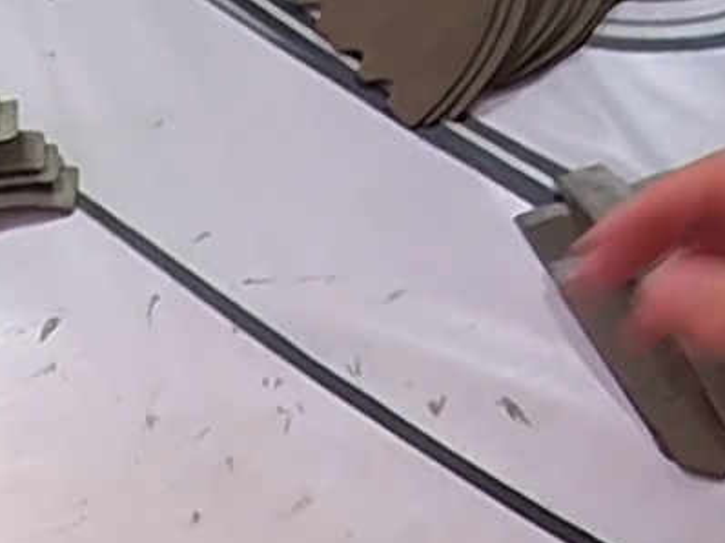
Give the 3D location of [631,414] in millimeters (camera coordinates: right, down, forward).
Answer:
(107, 57, 443)

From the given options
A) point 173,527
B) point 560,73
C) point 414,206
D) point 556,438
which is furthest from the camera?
point 560,73

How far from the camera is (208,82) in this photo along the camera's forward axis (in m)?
0.533

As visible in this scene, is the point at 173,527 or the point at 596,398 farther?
the point at 596,398

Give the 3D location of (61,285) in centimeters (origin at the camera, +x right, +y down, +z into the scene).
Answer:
(-12.5, 0.6, 44.5)

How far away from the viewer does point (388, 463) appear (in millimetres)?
417

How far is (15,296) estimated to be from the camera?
1.440 feet

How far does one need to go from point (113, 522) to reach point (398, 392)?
12.2 cm

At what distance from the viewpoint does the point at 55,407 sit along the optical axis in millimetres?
413

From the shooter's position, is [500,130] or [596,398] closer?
[596,398]

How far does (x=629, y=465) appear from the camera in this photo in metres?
0.429

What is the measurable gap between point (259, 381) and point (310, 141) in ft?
0.453

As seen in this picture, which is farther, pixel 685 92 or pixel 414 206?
pixel 685 92

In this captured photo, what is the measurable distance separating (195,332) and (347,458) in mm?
82

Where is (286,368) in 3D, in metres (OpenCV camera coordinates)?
(-0.030, 0.039, 0.435)

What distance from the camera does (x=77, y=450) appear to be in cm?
40.3

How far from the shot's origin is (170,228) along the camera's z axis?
47.2cm

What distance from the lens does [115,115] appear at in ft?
1.673

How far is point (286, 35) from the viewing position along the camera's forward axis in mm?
566

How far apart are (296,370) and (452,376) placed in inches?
2.51

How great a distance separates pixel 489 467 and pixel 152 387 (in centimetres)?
13.5

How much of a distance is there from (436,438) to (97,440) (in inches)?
5.15

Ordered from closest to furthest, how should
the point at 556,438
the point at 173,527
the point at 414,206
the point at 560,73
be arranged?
the point at 173,527 → the point at 556,438 → the point at 414,206 → the point at 560,73
